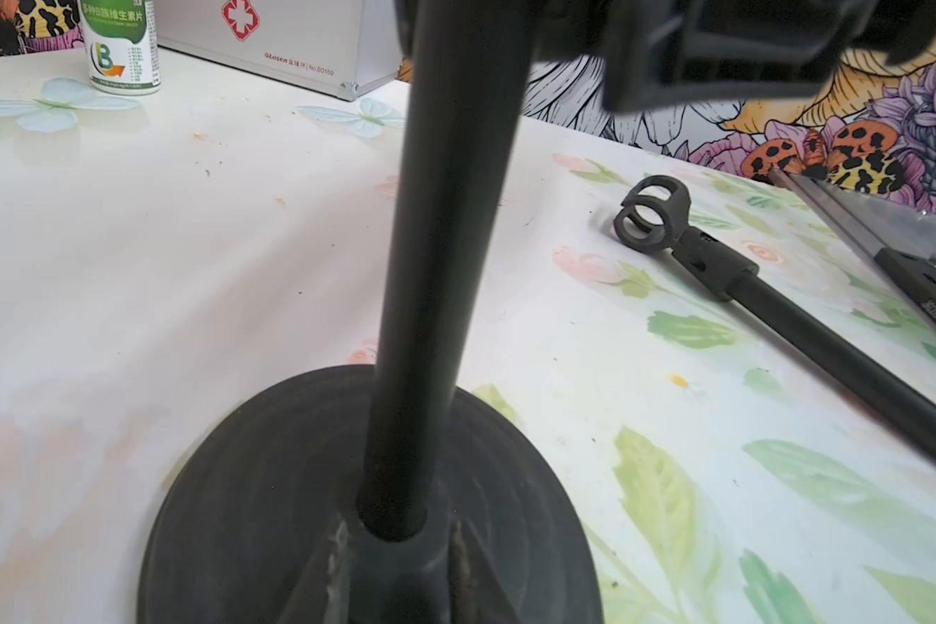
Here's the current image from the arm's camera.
How far do the fingertips need to slide left or right to match up with the black pole @ column 929, row 425? Use a full sentence. Answer: Relative to the jaws, the side-to-side position of the black pole @ column 929, row 425 is 22.1 centimetres right.
How far must I push the gripper forward so the fingertips line up with the black pole @ column 929, row 425? Use a full sentence. Answer: The gripper's remaining advance to be level with the black pole @ column 929, row 425 is 8.8 centimetres.
